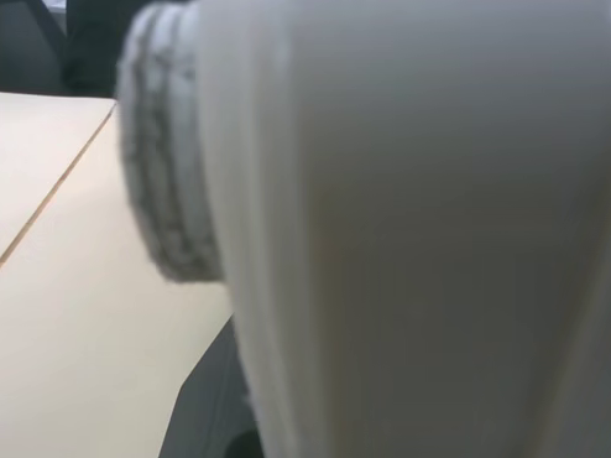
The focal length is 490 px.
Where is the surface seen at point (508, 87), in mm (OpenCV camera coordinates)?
(17, -12, 41)

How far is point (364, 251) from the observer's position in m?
0.045

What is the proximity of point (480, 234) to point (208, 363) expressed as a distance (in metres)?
0.038

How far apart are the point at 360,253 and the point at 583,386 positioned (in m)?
0.027

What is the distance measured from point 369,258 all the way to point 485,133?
1.5 centimetres

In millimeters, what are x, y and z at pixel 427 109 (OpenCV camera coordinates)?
(10, -10, 42)

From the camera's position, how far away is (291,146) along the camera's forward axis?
44 millimetres

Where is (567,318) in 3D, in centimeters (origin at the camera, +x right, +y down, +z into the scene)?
(2.5, 0.9, 4.5)

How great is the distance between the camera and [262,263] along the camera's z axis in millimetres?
48

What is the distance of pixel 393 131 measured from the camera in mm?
42

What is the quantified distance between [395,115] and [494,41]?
1.0cm

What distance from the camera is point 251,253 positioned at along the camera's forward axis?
0.048 metres

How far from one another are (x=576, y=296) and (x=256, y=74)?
0.036 meters

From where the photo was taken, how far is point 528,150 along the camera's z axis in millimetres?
42

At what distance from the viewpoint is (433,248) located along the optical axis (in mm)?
44

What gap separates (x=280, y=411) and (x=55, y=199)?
0.429m

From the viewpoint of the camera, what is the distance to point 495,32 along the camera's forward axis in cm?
4.1

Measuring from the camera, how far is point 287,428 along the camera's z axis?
0.051 metres
